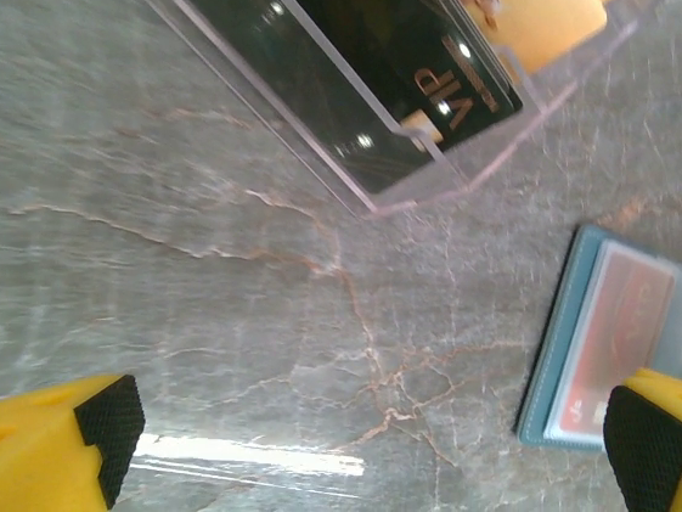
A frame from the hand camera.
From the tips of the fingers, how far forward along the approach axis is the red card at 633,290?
4.9 inches

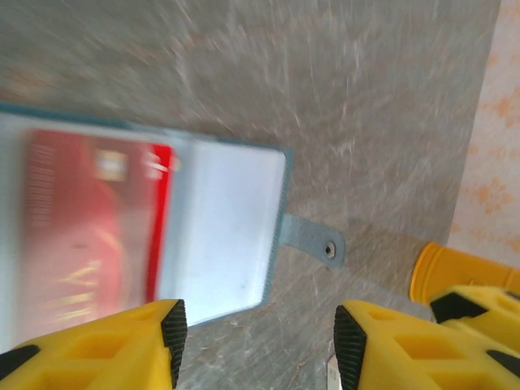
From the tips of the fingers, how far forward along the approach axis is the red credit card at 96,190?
1.5 inches

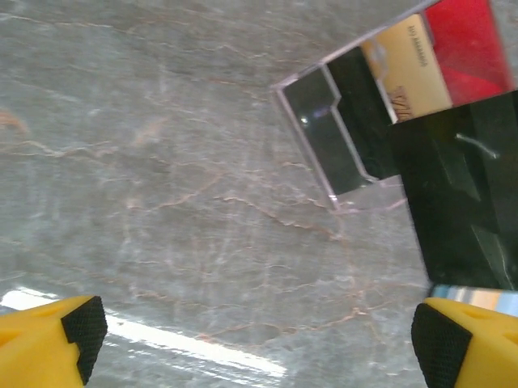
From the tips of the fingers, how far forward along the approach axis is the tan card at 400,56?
5.6 inches

